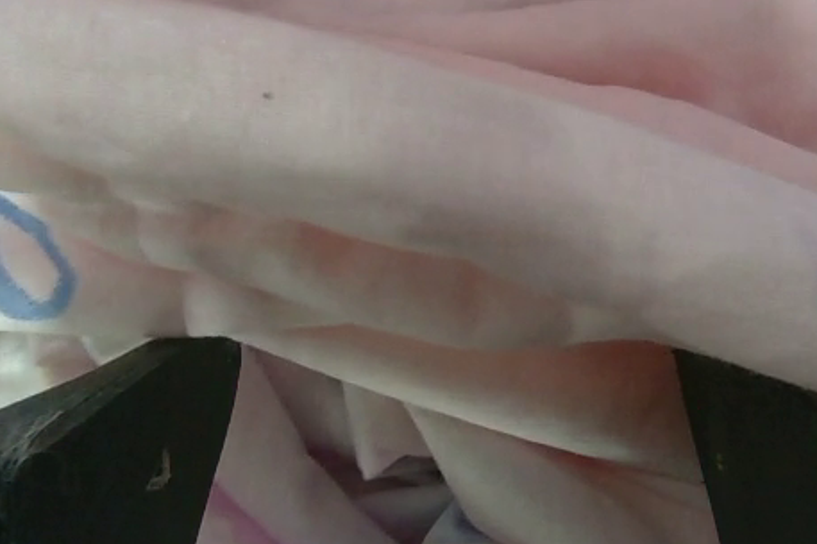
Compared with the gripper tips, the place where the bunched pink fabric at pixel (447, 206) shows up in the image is higher.
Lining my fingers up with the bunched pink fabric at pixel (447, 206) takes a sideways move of 0.1 centimetres left.
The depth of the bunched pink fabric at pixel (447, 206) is 10.3 centimetres.
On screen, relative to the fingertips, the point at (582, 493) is lower.
